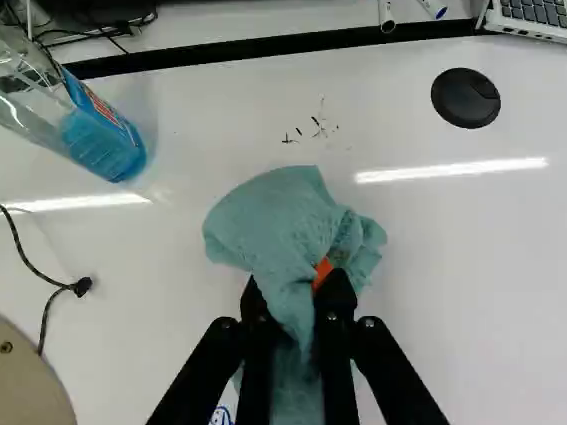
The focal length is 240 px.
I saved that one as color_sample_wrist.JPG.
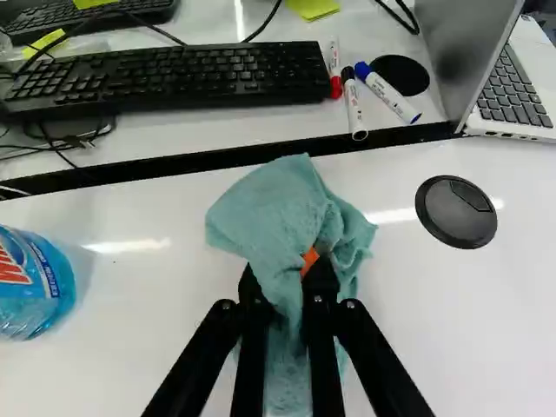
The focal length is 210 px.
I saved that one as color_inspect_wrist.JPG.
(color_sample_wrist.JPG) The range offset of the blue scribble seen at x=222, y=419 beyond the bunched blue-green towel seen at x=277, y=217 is 10.0 centimeters.
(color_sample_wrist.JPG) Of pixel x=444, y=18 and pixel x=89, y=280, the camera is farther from pixel x=444, y=18.
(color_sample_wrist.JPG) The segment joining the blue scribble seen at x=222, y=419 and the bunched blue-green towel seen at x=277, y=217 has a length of 22.3 centimeters.
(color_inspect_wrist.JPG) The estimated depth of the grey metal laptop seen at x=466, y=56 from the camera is 21.7 centimeters.
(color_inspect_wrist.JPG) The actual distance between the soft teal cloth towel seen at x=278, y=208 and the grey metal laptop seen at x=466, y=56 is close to 27.7 centimeters.
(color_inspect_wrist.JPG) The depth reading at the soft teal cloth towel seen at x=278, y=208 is 12.4 centimeters.
